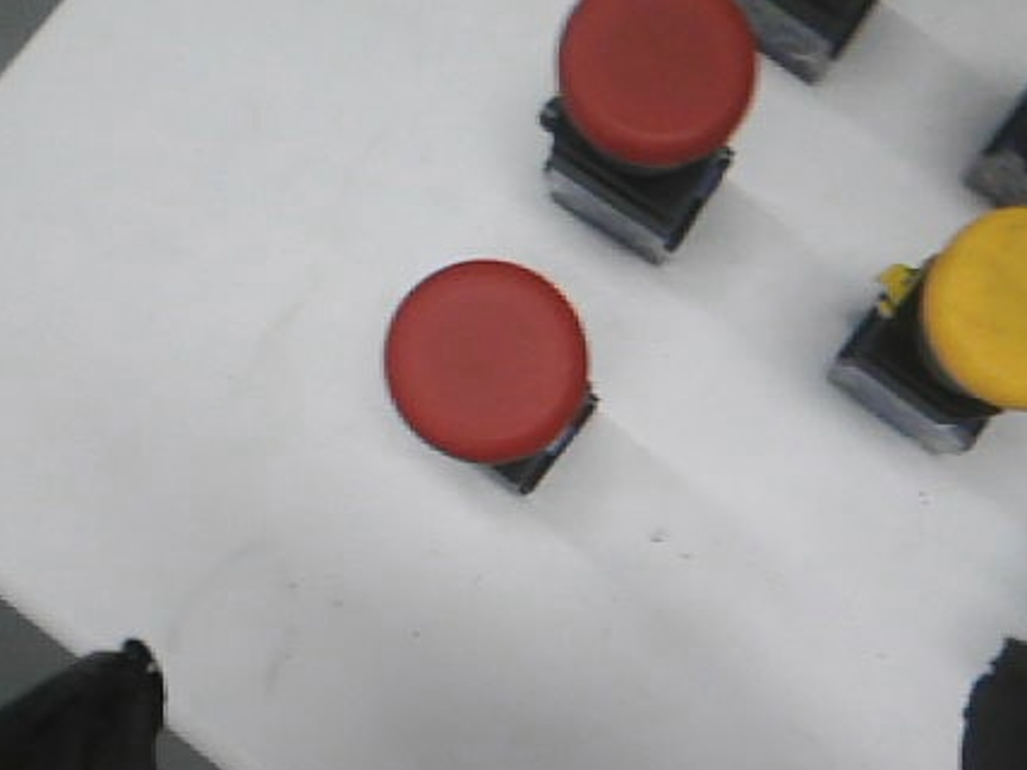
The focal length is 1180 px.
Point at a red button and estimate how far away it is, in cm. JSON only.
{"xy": [656, 56], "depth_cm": 22.2}
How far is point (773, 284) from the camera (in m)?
0.296
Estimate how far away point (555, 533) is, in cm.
28.9
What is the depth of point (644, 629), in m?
0.287
